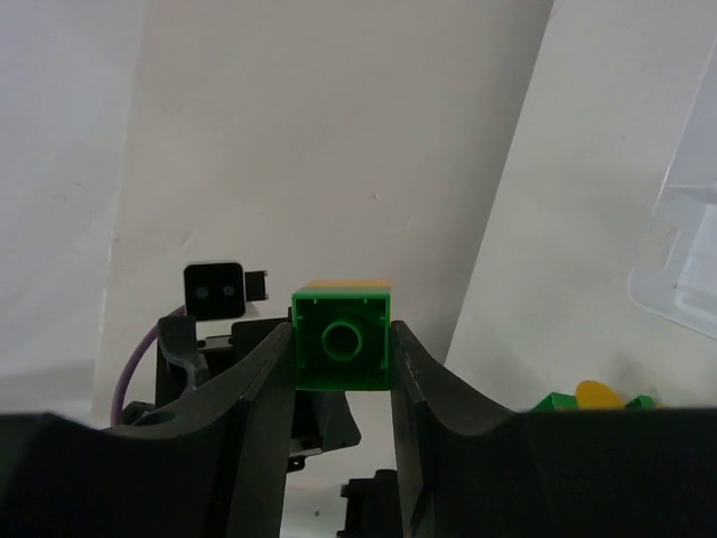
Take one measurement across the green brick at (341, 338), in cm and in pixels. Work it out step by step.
Actual size ~ 3.3 cm
Endpoints: (341, 287), (341, 390)
Size in the image = 390 - 287 = 103 px
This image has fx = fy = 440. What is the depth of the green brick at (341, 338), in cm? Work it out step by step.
Distance from the camera = focal length * actual size / size in the image = 440 * 3.3 / 103 = 14.1 cm
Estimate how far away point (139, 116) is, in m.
0.630
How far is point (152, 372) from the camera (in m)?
0.728
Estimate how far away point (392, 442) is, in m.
0.828
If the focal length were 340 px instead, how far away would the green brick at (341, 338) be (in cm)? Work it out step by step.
Distance from the camera = focal length * actual size / size in the image = 340 * 3.3 / 103 = 10.9 cm
